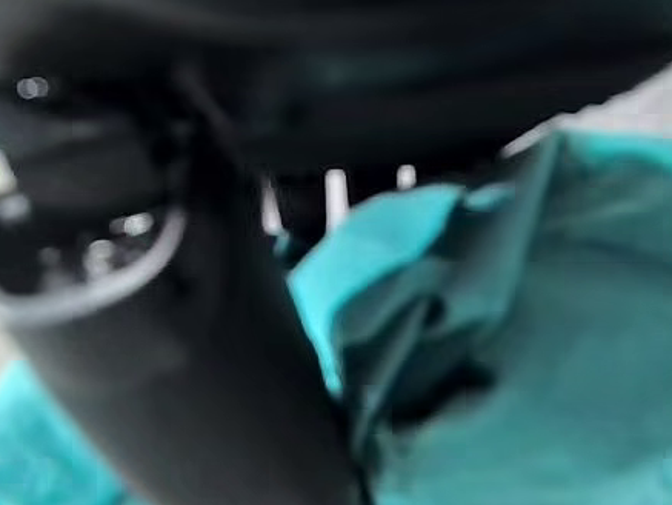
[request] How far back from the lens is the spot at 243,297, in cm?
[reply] The spot at 243,297 sits about 7 centimetres away.
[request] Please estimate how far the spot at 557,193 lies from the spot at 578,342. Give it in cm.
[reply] Roughly 3 centimetres.
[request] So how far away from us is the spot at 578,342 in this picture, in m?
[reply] It's about 0.09 metres away.
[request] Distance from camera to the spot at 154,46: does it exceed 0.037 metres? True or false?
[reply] True.
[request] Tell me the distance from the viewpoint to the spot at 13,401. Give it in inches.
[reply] Roughly 4 inches.
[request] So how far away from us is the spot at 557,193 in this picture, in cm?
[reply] Depth: 10 centimetres.
